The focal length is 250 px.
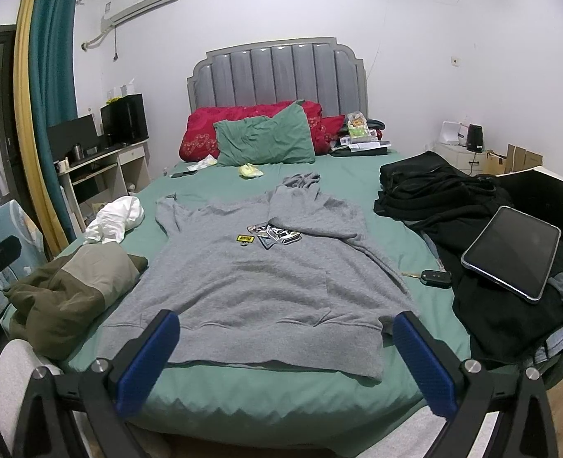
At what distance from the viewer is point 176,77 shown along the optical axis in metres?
1.84

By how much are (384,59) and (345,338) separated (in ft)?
7.39

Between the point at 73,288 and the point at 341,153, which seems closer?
the point at 73,288

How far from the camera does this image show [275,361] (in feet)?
1.16

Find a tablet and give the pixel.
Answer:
(512, 252)

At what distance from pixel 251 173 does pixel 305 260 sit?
30.14 inches

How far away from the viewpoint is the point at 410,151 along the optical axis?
2067 mm

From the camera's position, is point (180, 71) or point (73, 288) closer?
point (73, 288)

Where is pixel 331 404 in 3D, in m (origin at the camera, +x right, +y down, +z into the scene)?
(0.071, 0.249, 0.287)

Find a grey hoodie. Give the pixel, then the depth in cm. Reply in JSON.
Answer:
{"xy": [260, 275], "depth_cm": 54.2}

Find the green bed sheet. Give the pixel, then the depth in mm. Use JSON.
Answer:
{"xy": [207, 192], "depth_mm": 1083}

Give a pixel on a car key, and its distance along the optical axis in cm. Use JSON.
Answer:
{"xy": [436, 279], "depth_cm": 46.2}

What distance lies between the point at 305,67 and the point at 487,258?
1950mm

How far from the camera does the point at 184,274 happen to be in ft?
1.84

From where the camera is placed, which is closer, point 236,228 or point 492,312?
point 492,312

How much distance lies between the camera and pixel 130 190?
1940 millimetres

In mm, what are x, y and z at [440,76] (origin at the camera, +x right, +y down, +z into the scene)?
(1473, -1442, 1667)

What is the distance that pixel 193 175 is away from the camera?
4.545ft

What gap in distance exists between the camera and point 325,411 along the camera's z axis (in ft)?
0.93

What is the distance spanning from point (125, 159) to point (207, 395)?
6.827 feet

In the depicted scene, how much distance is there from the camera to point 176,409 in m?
0.29
